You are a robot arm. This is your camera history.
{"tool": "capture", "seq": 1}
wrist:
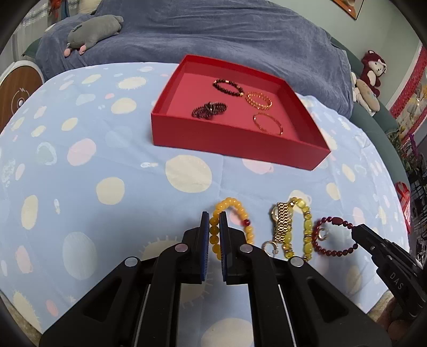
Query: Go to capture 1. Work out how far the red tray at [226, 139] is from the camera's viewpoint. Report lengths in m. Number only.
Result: 0.184
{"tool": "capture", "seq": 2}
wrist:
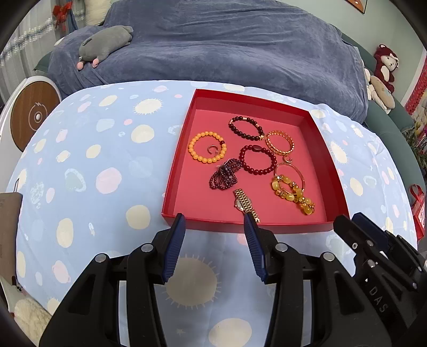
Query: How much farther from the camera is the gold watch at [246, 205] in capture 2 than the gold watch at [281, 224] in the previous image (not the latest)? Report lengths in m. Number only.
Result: 0.049
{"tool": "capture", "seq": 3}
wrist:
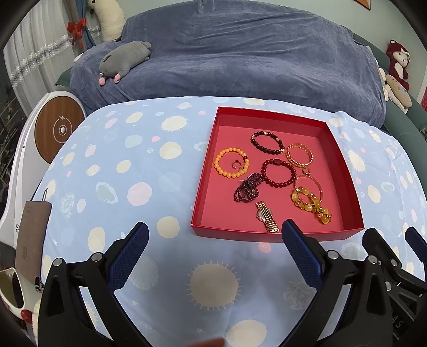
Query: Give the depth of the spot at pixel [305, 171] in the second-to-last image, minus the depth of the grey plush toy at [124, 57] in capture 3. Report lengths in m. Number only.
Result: -0.490
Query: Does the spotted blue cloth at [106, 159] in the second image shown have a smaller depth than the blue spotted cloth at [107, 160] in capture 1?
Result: no
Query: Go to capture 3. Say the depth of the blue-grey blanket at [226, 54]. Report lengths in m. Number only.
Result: 0.876
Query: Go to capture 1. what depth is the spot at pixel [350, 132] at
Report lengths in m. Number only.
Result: 0.399
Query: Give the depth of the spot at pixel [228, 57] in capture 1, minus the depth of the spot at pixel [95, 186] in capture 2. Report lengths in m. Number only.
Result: 0.473
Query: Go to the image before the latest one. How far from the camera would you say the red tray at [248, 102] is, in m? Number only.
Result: 0.301
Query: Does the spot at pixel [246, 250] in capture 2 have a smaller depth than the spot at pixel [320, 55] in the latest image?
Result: yes
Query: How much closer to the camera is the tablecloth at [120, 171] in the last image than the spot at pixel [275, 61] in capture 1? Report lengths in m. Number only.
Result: 0.490
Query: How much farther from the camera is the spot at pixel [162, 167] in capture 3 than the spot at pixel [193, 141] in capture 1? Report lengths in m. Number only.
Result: 0.101
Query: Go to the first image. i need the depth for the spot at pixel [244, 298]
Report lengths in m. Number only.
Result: 0.119
